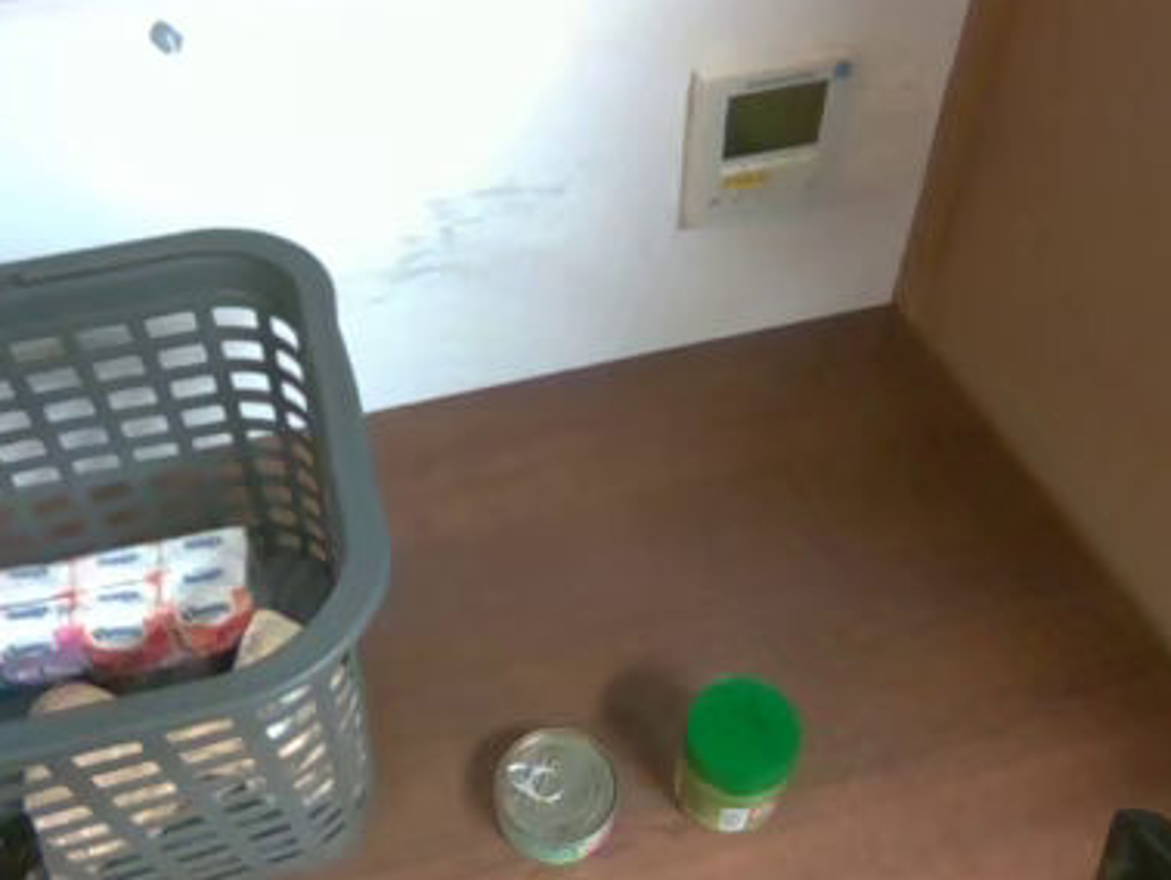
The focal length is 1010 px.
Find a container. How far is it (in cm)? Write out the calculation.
Pixel: (745, 726)
Edges: (723, 832), (755, 680)
Size in pixels = sqrt((755 - 723)^2 + (832 - 680)^2) = 155 px
True size ≈ 9.6 cm
Depth = focal length * true size / size in pixels = 1010 * 9.6 / 155 = 62.6 cm
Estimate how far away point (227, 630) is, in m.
0.62
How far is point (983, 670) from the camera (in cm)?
69.8
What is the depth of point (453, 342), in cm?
82.6
